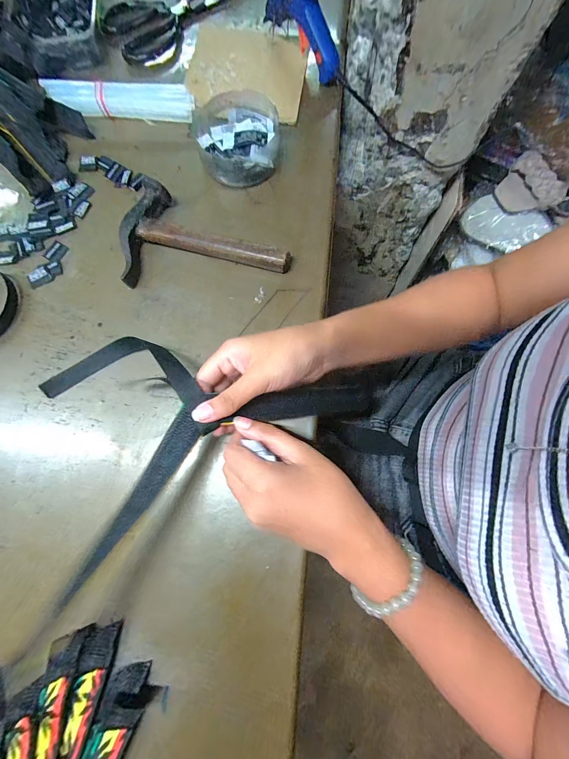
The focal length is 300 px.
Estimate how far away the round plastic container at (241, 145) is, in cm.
35.7
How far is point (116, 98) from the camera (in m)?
0.370
